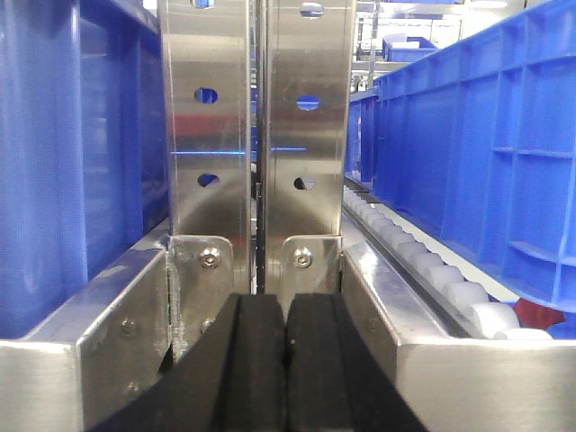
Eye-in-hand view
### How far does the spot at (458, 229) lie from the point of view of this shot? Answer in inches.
~13.0 inches

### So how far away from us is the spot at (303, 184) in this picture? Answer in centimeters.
~26.3 centimeters

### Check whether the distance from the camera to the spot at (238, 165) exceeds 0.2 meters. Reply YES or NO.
YES

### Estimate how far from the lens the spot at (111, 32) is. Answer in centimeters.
~26.1 centimeters

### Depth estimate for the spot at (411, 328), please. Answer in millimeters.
~180 millimeters

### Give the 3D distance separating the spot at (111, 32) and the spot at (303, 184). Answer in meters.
~0.143 meters

